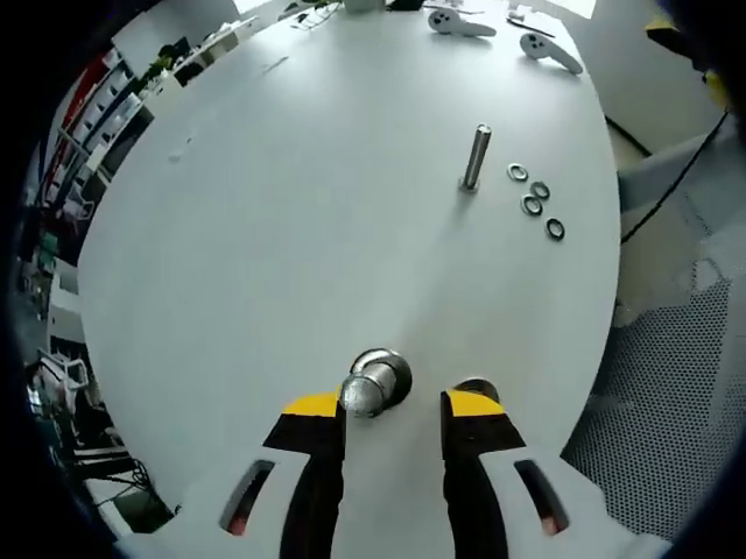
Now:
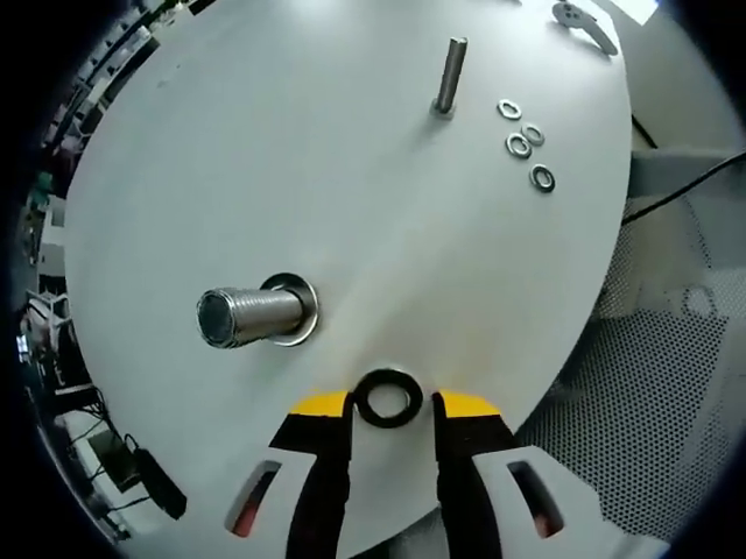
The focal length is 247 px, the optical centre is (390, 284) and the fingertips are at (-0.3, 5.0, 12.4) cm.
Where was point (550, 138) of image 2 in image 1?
[553, 188]
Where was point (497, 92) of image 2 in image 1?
[504, 157]
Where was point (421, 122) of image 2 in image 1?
[452, 202]
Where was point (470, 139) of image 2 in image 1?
[493, 207]
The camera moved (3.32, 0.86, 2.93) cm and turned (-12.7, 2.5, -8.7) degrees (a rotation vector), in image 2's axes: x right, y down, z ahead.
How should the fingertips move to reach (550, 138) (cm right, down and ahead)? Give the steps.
Match in image 1: (553, 188)
Lens distortion: large, but it mostly cancels out here
Corrected for the turn = (553, 188) rotated by (12.7, -2.5, 8.7) degrees = (572, 151)
Disparity in x = 572 - 550 = 22 px
Pixels from centre = 572 - 390 = 182 px
Depth = (focal length × move right - pixels from centre × move ahead) / disparity = (247 × 3.32 - 182 × 2.93) / 22 = (820.04 - 533.26) / 22 = 286.78 / 22 = 13.0 cm
Right of the camera ≈ 11.8 cm
Down from the camera ≈ -10.8 cm
Offset = (right, down, depth) - fingertips = (11.8, -10.8, 13.0) - (-0.3, 5.0, 12.4) = (12.1, -15.8, 0.6) cm
Would the fingertips close on that exact spot? no
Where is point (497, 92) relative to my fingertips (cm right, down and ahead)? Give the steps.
Match in image 1: (504, 157)
Lens distortion: too large to triangulate
Estimated depth ≈ 13.2 cm
Right of the camera ≈ 8.1 cm
Down from the camera ≈ -14.5 cm
Offset = (right, down, depth) - fingertips = (8.1, -14.5, 13.2) - (-0.3, 5.0, 12.4) = (8.4, -19.5, 0.8) cm
Would the fingertips close on that exact spot? no
